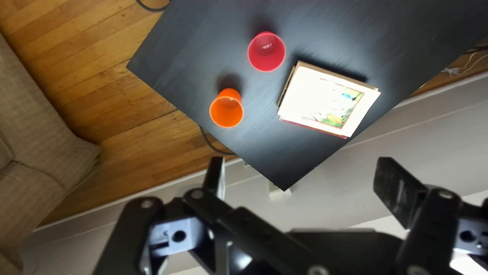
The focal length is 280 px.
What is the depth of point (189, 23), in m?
0.622
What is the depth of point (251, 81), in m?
0.680
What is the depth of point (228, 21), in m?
0.615
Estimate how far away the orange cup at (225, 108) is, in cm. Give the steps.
Physical span: about 8.3 cm
Edge pixels: (209, 108), (243, 108)
Span in pixels = 243 - 209 = 34 px
Depth = focal length * physical span / span in pixels = 280 * 8.3 / 34 = 68.4 cm
